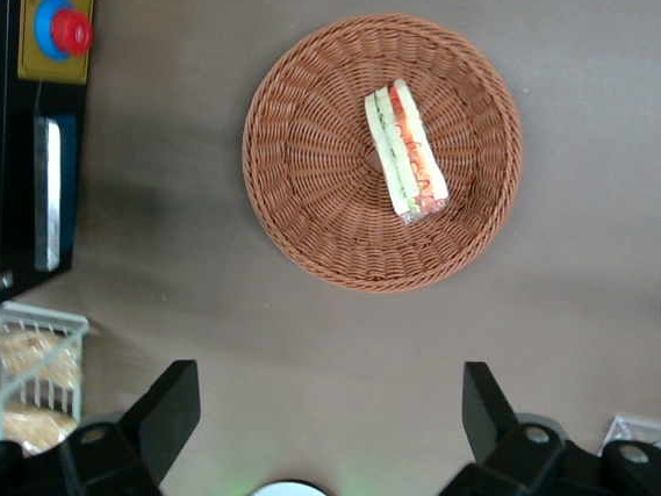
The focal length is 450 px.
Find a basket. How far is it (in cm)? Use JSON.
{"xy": [297, 175], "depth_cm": 52.5}
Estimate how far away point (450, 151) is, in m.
0.505
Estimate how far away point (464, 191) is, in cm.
52.0
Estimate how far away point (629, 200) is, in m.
0.527
